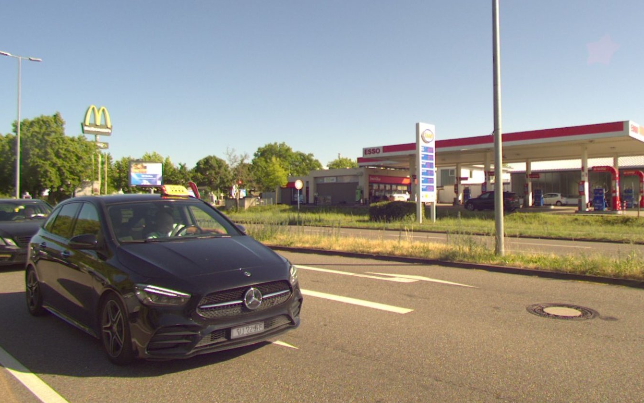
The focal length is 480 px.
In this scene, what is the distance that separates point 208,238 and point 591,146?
124ft

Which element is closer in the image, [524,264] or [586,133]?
[524,264]

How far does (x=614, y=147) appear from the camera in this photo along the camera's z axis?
119 feet

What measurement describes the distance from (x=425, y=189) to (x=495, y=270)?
73.7 ft

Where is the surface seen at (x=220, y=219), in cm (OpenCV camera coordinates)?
(-121, 20, 595)

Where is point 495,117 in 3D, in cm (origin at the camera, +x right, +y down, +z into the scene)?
(355, -166, 947)

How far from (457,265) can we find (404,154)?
3331 cm

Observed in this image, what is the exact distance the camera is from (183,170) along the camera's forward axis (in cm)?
7158

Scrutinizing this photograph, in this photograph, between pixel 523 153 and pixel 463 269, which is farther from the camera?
pixel 523 153

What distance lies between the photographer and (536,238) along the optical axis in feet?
67.4

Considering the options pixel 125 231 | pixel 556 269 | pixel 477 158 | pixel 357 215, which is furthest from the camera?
pixel 477 158

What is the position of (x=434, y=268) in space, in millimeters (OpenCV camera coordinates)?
(2262, 1300, 9498)

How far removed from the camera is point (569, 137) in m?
31.6

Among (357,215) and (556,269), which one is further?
(357,215)

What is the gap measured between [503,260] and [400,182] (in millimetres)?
50952

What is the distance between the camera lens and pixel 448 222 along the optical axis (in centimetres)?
2941

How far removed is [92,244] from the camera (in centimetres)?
489

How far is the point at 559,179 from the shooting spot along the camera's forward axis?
54.0 m

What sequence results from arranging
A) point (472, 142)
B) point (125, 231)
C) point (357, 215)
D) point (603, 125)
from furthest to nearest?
point (357, 215)
point (472, 142)
point (603, 125)
point (125, 231)

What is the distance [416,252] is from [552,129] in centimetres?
2676

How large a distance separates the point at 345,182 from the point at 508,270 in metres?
48.4

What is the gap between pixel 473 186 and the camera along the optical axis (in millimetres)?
62405

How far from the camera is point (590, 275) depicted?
7667mm
